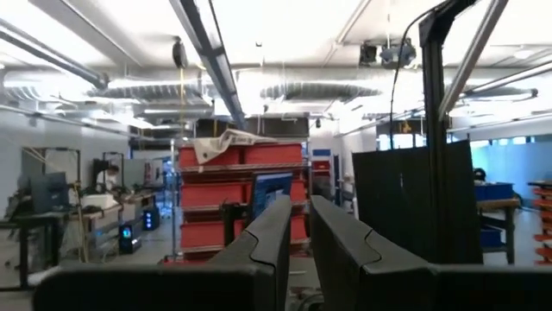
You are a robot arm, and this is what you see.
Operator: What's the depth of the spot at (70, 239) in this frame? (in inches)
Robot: 152.2
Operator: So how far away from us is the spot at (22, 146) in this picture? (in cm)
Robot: 401.8
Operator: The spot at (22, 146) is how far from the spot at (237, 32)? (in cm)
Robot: 352.2
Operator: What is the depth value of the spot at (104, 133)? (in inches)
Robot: 203.9
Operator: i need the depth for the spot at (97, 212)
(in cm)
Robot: 422.0
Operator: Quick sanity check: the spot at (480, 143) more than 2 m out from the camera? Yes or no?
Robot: Yes
